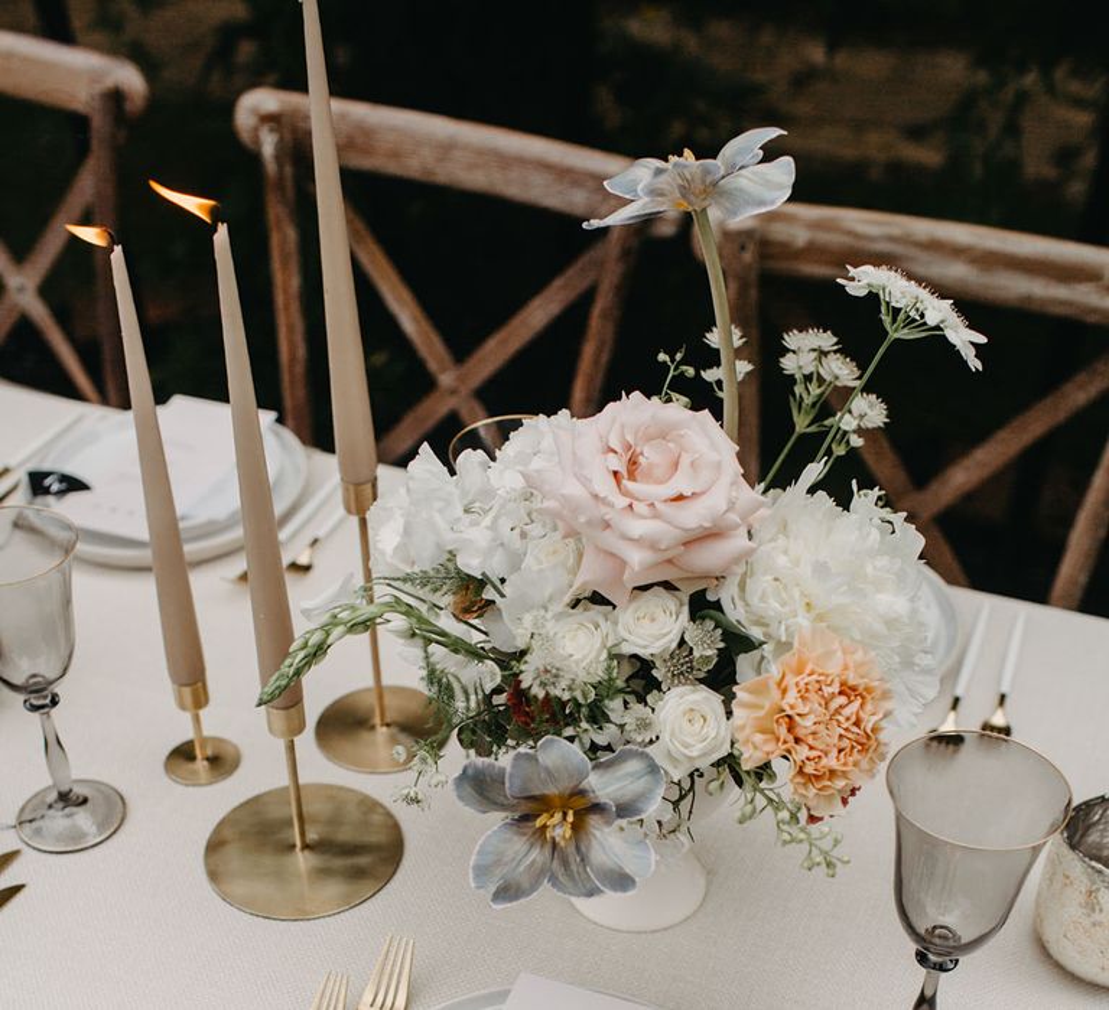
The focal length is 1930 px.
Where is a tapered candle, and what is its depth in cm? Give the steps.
Position in the image: (250, 479)
Edge pixels: (207, 202), (289, 735)
Apparent size = √((289 − 207)² + (735 − 202)²) = 539 px
Physical size ≈ 28.6 cm
Depth = focal length × physical size ÷ apparent size = 1930 × 28.6 ÷ 539 = 102.4 cm
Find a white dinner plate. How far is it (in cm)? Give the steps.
Position in the image: (205, 531)
Edge pixels: (81, 534), (306, 479)
Apparent size = √((306 − 81)² + (534 − 479)²) = 232 px
Physical size ≈ 16.6 cm
Depth = focal length × physical size ÷ apparent size = 1930 × 16.6 ÷ 232 = 138.1 cm
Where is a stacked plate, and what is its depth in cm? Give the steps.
Position in the image: (189, 481)
Edge pixels: (25, 495), (305, 466)
Apparent size = √((305 − 25)² + (495 − 466)²) = 281 px
Physical size ≈ 20.8 cm
Depth = focal length × physical size ÷ apparent size = 1930 × 20.8 ÷ 281 = 142.9 cm
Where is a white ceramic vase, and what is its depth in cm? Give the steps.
Position in the image: (664, 880)
Edge pixels: (615, 929), (734, 788)
Apparent size = √((734 − 615)² + (929 − 788)²) = 185 px
Physical size ≈ 10.5 cm
Depth = focal length × physical size ÷ apparent size = 1930 × 10.5 ÷ 185 = 109.5 cm
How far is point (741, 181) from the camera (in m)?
0.966
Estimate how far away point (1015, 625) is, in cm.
131.9
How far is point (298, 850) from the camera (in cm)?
113.9
